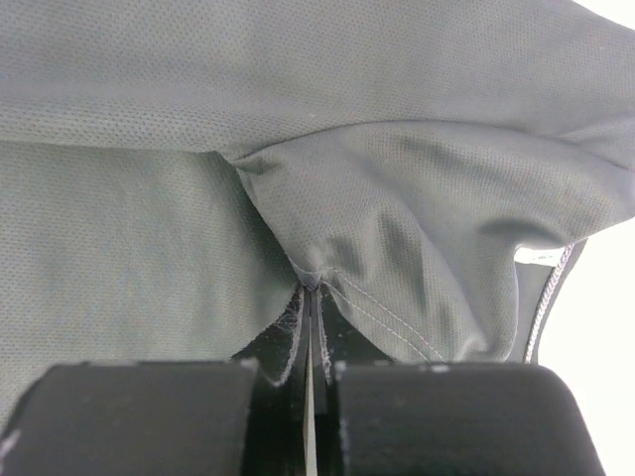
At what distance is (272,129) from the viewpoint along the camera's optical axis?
133mm

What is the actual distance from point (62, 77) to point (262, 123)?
60mm

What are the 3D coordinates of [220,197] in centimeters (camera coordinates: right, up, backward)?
(-3.4, 1.5, -13.8)

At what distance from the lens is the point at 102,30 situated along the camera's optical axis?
0.11 metres

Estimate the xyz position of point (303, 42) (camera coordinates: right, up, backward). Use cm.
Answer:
(-0.4, 6.7, -13.1)

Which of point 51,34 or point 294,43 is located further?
point 294,43

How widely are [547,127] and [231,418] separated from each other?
19.1 cm

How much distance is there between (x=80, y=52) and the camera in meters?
0.11

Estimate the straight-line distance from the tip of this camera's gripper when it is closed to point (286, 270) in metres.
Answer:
0.01

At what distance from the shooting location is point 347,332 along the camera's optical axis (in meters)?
0.10

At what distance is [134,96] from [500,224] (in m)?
0.15

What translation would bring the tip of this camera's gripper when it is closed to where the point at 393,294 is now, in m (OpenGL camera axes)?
(0.035, -0.003, -0.014)

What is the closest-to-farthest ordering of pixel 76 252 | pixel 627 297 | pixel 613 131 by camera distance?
1. pixel 76 252
2. pixel 613 131
3. pixel 627 297

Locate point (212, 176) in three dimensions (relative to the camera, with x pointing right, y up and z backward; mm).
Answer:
(-36, 22, -135)

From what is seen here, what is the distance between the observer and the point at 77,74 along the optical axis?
113 mm

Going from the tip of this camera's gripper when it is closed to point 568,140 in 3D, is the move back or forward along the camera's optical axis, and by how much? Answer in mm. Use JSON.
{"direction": "forward", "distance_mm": 26}

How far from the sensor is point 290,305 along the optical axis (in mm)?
117

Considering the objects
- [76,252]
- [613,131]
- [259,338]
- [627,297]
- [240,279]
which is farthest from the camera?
[627,297]

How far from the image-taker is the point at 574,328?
9.12 inches

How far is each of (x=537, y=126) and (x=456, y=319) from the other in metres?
0.09

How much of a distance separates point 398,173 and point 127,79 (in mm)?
101

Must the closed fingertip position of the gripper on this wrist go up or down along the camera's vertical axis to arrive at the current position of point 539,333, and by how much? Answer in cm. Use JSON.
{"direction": "down", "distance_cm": 3.4}

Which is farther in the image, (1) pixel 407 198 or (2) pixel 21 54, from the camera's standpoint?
(1) pixel 407 198

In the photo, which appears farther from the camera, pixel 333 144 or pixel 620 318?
pixel 620 318

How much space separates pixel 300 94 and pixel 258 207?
0.138ft

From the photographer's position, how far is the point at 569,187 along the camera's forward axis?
6.39 inches

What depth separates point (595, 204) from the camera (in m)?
0.17
